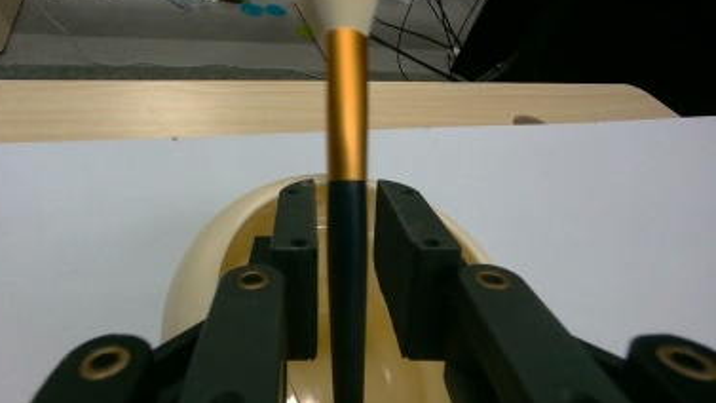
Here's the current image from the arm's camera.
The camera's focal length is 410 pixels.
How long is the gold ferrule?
1.3 inches
